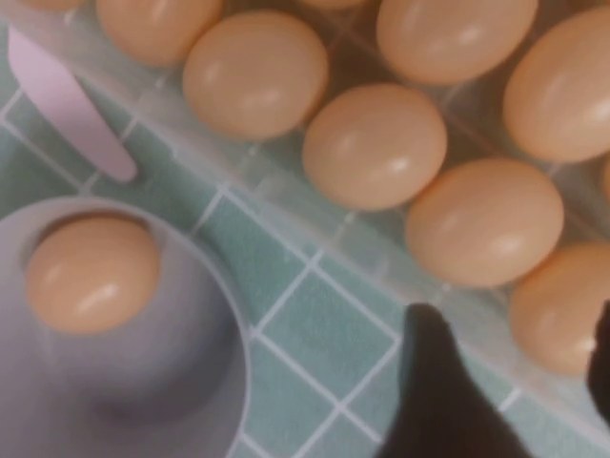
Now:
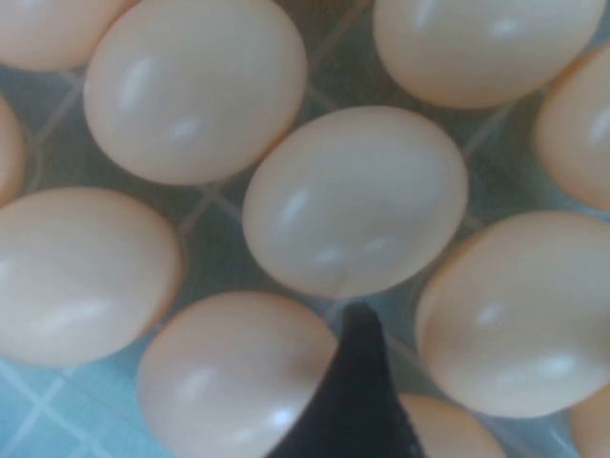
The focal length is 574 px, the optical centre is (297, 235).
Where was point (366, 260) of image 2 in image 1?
[468, 46]
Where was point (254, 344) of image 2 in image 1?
[387, 113]
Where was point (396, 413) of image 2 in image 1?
on the gripper
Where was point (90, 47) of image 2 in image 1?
out of view
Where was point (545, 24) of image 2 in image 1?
out of view
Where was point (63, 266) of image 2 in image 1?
[259, 62]
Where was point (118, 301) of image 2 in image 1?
[294, 87]
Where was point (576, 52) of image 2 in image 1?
out of view
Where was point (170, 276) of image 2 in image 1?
[324, 77]
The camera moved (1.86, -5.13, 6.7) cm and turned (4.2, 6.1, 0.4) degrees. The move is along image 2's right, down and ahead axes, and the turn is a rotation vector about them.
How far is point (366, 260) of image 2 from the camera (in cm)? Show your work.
Same point in image 1: (468, 46)
Lens distortion: small
Without the rotation = (468, 46) rotated by (-4.2, -6.1, -0.4) degrees = (399, 95)
Disparity in y = 95 - 260 = -165 px
Pixels from centre = 95 - 235 = -140 px
Depth = (focal length * move down - pixels from centre * move ahead) / disparity = (574 * (-5.13) - (-140) * 6.7) / (-165) = (-2944.62 - (-938)) / (-165) = -2006.62 / (-165) = 12.2 cm
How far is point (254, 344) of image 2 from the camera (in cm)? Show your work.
Same point in image 1: (387, 113)
Lens distortion: small
Without the rotation = (387, 113) rotated by (-4.2, -6.1, -0.4) degrees = (324, 157)
Disparity in y = 157 - 344 = -187 px
Pixels from centre = 157 - 235 = -78 px
Depth = (focal length * move down - pixels from centre * move ahead) / disparity = (574 * (-5.13) - (-78) * 6.7) / (-187) = (-2944.62 - (-522.6)) / (-187) = -2422.02 / (-187) = 13.0 cm
